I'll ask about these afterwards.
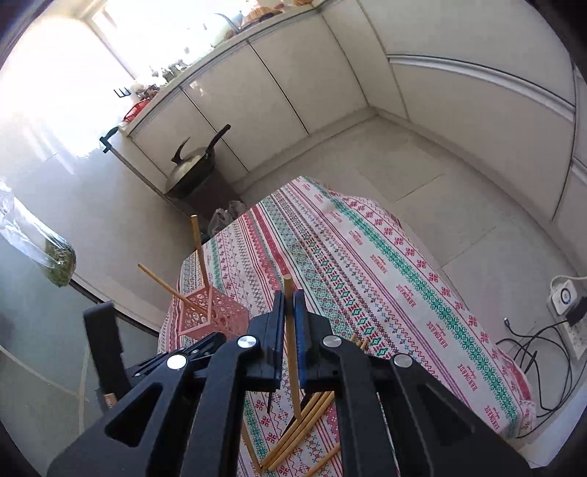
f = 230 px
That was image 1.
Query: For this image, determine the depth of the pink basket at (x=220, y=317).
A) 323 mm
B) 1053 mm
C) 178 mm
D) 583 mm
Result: A
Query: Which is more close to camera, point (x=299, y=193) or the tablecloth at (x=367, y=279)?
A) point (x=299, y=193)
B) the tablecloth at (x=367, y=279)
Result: B
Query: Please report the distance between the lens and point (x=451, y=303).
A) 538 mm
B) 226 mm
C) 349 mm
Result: B
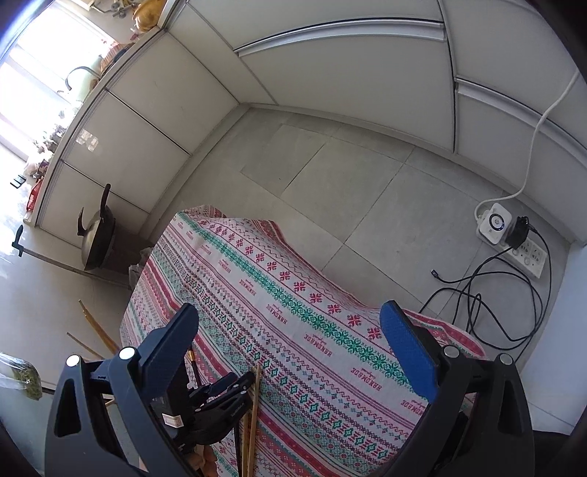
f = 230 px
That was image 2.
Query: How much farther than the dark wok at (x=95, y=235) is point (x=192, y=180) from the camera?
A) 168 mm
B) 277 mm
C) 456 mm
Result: C
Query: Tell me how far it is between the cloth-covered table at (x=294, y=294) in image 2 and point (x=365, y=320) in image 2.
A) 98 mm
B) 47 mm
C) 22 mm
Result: A
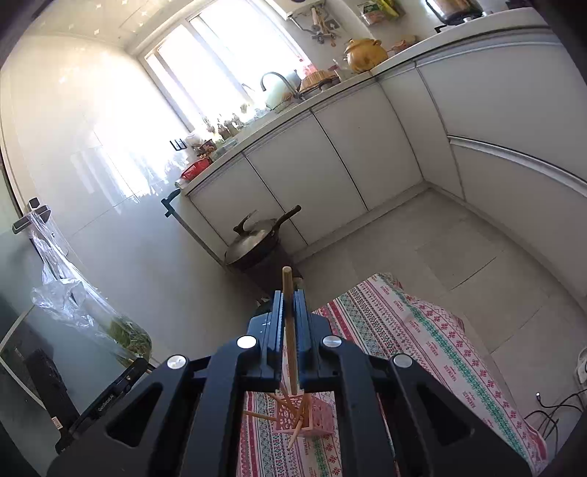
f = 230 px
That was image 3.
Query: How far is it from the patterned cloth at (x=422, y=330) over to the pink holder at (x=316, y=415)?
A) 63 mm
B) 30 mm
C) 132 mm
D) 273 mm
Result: D
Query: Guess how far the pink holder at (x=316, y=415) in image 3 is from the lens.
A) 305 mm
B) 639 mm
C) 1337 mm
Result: A
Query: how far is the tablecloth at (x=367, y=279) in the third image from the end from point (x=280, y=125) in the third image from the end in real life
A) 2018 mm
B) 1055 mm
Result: B
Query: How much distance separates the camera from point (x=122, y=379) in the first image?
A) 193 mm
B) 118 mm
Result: B
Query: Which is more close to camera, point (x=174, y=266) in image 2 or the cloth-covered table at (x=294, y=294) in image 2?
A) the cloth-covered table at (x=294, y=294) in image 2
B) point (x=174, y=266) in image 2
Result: A
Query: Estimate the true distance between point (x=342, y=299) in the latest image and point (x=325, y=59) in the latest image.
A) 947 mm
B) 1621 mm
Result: B
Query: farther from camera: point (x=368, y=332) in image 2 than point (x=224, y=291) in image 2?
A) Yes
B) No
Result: B
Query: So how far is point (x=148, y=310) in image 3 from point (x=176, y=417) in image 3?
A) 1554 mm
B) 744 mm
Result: B
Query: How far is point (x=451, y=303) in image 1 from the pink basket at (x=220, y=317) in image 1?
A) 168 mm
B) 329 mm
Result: B
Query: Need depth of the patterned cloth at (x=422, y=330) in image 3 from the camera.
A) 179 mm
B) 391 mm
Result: B
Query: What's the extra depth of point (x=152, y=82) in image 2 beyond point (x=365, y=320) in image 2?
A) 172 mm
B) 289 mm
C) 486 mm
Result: C
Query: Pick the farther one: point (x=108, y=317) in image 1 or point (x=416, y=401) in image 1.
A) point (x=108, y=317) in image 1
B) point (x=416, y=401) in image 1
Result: A
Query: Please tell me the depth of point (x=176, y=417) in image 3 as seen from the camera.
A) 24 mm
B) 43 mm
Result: B
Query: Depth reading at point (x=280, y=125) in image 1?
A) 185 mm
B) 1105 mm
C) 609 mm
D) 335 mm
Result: B
